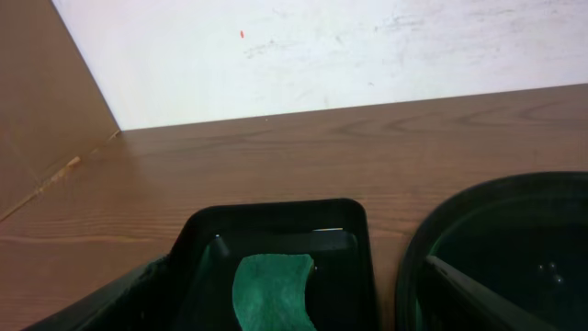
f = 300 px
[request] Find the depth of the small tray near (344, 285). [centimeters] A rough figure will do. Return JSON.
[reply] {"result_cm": 27}
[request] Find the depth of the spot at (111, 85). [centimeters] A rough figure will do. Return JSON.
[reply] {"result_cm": 63}
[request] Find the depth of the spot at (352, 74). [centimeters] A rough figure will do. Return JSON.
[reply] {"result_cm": 56}
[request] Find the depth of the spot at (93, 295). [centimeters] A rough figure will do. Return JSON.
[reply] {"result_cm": 7}
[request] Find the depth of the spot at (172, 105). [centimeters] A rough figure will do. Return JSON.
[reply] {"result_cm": 64}
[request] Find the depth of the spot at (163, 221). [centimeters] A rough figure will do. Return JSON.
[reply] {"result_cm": 39}
